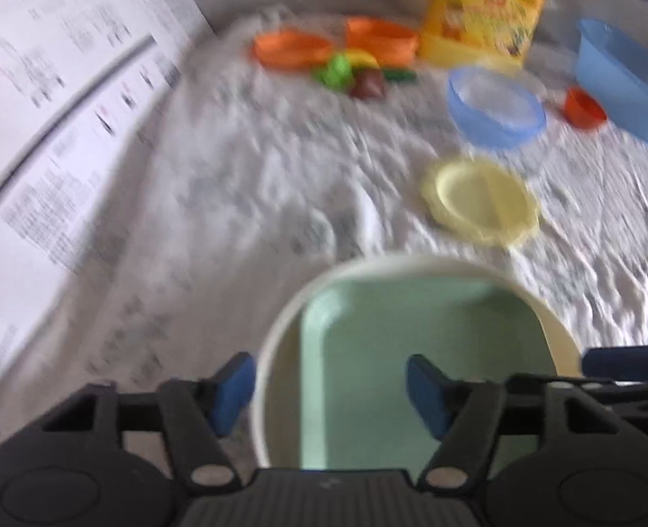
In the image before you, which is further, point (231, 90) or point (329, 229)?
point (231, 90)

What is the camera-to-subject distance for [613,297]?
0.253m

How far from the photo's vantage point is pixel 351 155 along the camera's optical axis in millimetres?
320

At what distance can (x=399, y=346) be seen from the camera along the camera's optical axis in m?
0.208

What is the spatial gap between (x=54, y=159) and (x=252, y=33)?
1.071 feet

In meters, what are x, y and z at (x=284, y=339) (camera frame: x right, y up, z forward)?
(-0.020, -0.038, 0.197)

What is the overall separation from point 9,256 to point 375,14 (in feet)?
1.965

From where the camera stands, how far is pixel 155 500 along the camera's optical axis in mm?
51

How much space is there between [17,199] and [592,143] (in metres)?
0.597

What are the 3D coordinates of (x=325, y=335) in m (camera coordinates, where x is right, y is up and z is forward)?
(0.001, -0.038, 0.209)

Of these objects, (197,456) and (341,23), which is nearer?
(197,456)

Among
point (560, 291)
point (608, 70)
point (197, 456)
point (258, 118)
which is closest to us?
point (197, 456)

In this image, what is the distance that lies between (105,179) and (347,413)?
272 millimetres

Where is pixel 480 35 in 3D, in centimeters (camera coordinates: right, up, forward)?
(19.8, 29.1, 41.9)

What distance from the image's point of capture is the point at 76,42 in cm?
29.1

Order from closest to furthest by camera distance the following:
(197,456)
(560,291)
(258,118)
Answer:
(197,456)
(560,291)
(258,118)

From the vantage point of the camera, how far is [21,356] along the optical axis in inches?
7.93

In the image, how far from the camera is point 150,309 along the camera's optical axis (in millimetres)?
225

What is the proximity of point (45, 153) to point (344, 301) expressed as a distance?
25.9 cm

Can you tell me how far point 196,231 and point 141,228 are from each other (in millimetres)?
43

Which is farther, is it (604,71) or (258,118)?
(604,71)

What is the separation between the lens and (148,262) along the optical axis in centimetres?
24.5

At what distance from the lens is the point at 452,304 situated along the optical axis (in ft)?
0.738
